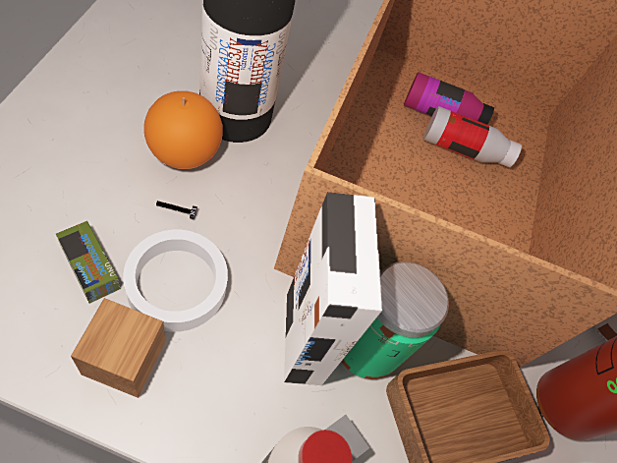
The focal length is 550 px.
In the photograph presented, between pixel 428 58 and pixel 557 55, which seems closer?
pixel 557 55

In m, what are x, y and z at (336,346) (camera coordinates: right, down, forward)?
(0.021, 0.087, 0.420)

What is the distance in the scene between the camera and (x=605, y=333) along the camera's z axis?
59.1 centimetres

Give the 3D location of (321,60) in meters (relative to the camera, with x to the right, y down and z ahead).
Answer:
(0.017, -0.228, 0.737)

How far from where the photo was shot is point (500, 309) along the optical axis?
48.3 centimetres

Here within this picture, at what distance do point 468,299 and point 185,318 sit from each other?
0.825 ft

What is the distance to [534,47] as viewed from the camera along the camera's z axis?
2.268ft

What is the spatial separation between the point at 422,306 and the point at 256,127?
303mm

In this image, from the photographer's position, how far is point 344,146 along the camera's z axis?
663 millimetres

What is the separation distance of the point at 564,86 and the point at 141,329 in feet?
1.960

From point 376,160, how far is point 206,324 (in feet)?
0.937

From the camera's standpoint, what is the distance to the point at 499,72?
0.733 meters

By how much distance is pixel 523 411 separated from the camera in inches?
20.59

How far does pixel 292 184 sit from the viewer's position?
0.624m

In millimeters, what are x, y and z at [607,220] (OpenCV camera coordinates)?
(258, -9, 493)

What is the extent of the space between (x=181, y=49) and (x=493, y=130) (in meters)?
0.399

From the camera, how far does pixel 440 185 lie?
66.1cm

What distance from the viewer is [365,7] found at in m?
0.811

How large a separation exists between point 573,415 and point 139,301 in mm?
400
